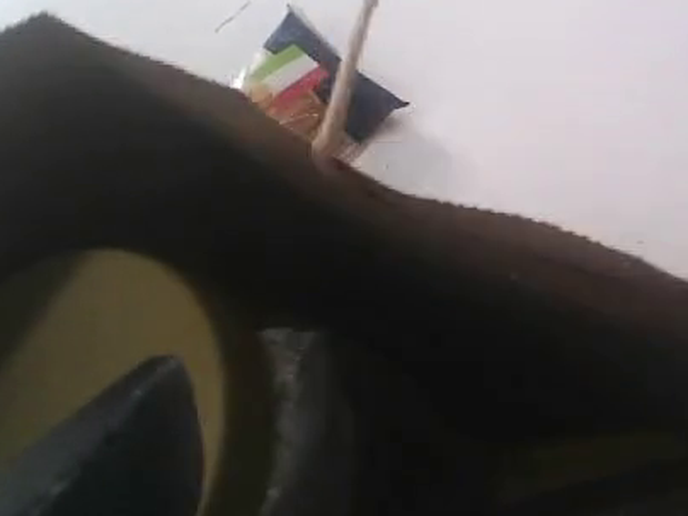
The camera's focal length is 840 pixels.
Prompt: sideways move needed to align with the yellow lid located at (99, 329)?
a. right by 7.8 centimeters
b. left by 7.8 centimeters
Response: b.

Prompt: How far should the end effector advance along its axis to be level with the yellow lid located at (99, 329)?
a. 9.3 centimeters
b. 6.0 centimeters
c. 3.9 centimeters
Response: b.

